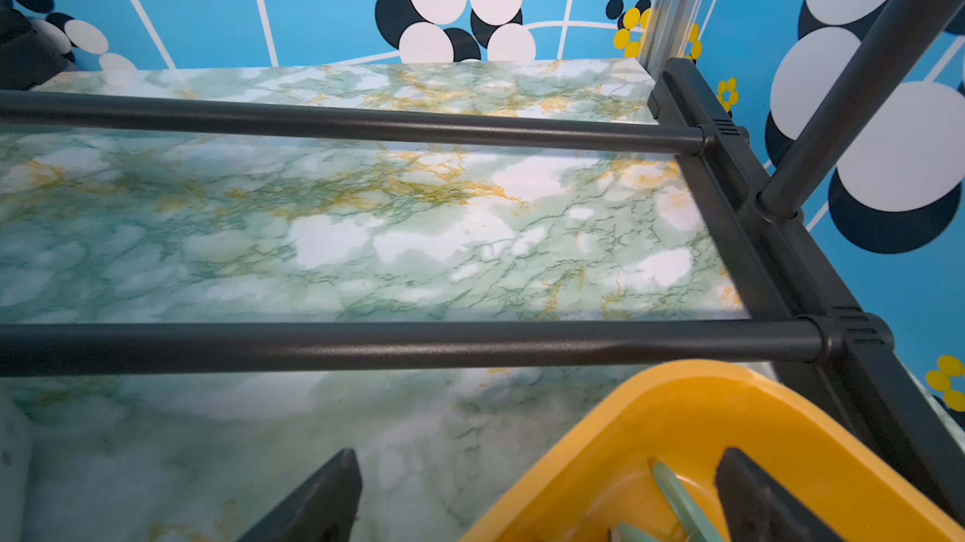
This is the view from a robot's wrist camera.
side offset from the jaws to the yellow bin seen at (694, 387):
5.2 centimeters right.
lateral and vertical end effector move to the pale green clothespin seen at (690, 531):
5.8 centimeters right, 6.6 centimeters down.
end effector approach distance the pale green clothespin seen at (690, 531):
2.4 centimeters.
